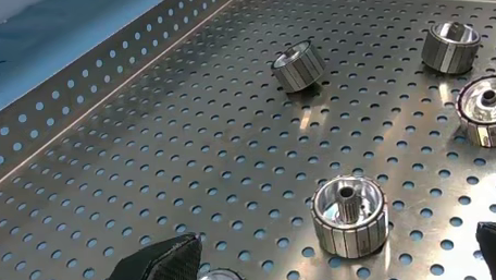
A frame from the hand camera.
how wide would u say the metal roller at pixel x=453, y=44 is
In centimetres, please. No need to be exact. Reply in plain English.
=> That'd be about 3 centimeters.
